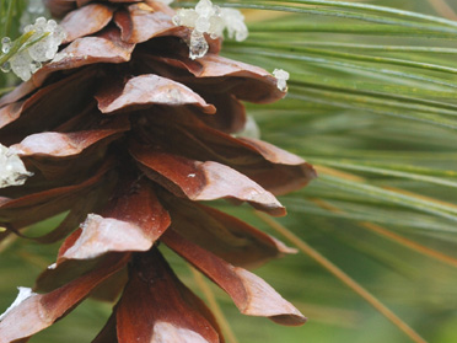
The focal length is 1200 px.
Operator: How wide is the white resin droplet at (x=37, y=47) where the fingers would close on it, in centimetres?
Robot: ~0.7 centimetres
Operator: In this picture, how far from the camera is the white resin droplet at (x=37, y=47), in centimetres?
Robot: ~20.8 centimetres
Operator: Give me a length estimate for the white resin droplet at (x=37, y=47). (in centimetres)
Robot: ~1.1 centimetres
